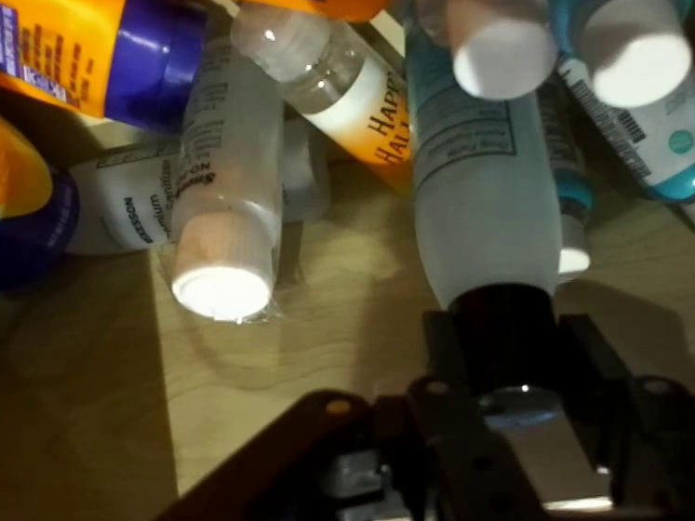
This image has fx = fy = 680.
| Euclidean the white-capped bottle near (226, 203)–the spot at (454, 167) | 71 millimetres |
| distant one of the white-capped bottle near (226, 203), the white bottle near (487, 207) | The white-capped bottle |
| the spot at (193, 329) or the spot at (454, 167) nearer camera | The spot at (454, 167) |
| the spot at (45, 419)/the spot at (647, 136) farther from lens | The spot at (45, 419) |
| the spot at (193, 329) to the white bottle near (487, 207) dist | 148 millimetres |
